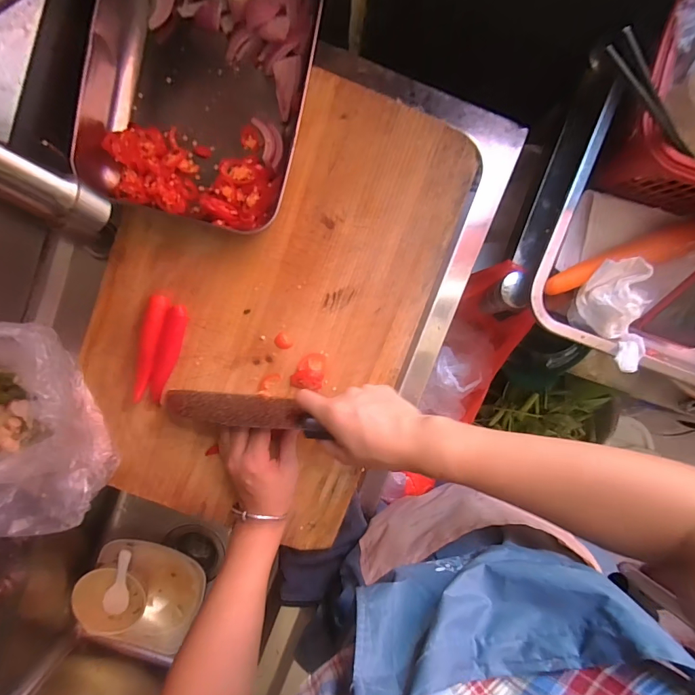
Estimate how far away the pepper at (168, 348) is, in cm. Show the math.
Edge pixels: (181, 305), (154, 403)
Real size ≈ 11.0 cm
Apparent size = sqrt((181 - 154)^2 + (403 - 305)^2) = 102 px
Focal length ≈ 400 px
Depth = focal length * real size / apparent size = 400 * 11.0 / 102 = 43.1 cm
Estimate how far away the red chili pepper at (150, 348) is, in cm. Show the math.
Edge pixels: (162, 294), (133, 400)
Real size ≈ 11.8 cm
Apparent size = sqrt((162 - 133)^2 + (400 - 294)^2) = 110 px
Depth = focal length * real size / apparent size = 400 * 11.8 / 110 = 42.9 cm
